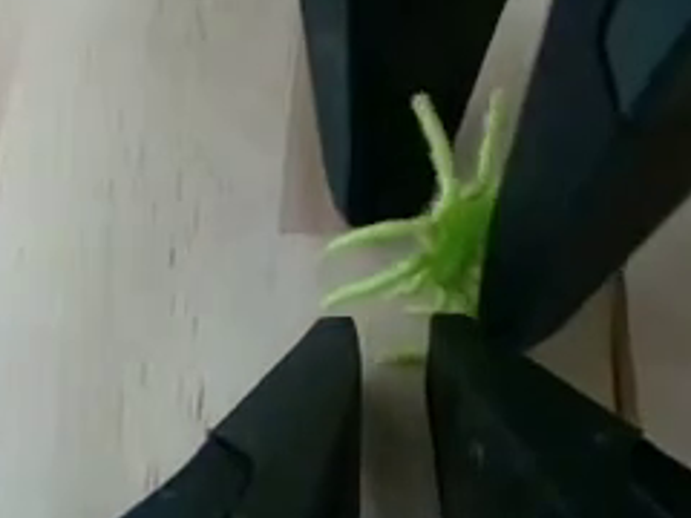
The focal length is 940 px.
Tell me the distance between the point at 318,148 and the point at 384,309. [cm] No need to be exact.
2 cm
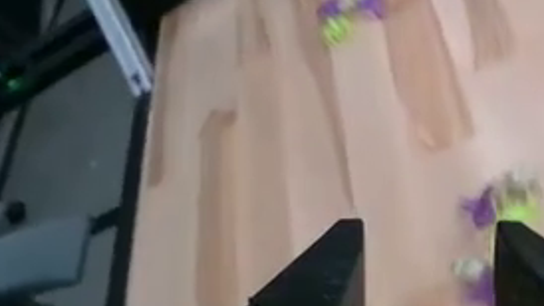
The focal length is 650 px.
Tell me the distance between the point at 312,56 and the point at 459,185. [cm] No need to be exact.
19 cm
